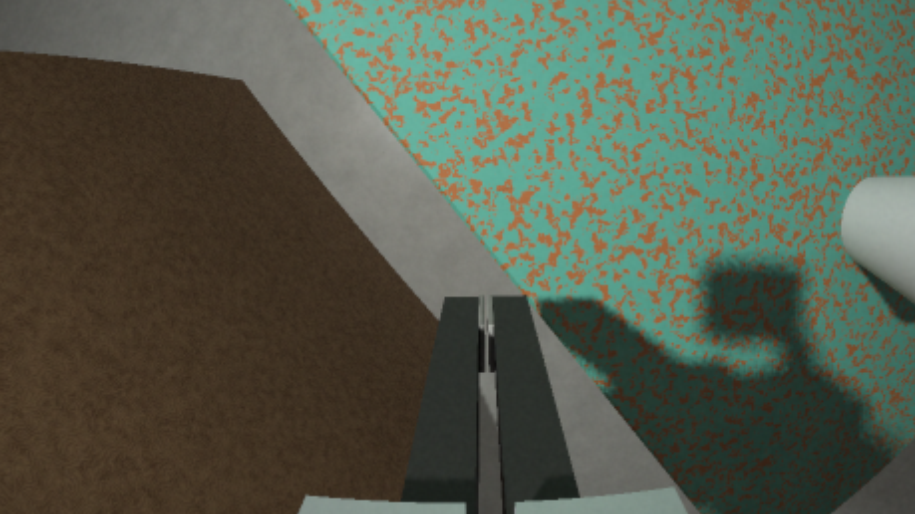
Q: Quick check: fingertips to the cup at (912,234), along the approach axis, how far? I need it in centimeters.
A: 1.6 centimeters
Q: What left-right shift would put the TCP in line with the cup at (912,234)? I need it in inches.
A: 7.3 inches to the right
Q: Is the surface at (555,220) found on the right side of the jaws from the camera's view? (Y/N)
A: Y
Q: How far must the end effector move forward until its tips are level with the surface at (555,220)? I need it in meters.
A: 0.074 meters
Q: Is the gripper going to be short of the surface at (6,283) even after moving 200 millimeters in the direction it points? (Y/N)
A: N
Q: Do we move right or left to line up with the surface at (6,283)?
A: Left
